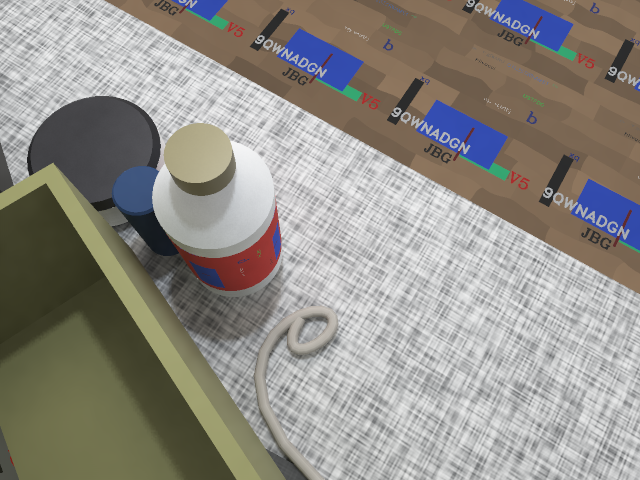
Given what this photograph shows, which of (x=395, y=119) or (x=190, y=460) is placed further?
(x=395, y=119)

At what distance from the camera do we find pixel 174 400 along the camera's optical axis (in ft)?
1.09

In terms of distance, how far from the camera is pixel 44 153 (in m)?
0.35

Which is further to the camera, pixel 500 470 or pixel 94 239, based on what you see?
pixel 500 470

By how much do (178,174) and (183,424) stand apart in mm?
164

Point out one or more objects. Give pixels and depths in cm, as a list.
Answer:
- can (97, 147): 35.5 cm

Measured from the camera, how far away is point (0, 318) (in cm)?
31.8

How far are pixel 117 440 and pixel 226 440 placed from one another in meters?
0.14

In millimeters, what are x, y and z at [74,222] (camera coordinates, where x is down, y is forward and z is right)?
(-8, 245, -109)

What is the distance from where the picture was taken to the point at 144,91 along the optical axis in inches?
16.19

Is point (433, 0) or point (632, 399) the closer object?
point (632, 399)

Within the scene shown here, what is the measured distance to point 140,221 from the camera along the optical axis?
309 mm

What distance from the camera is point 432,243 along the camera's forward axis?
37.3 cm

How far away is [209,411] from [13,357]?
7.41 inches

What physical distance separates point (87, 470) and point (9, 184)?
0.19 meters

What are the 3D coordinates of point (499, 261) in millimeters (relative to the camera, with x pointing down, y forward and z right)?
(14, 369, 120)

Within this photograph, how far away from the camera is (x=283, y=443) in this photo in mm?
319

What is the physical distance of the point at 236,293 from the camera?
0.35 metres
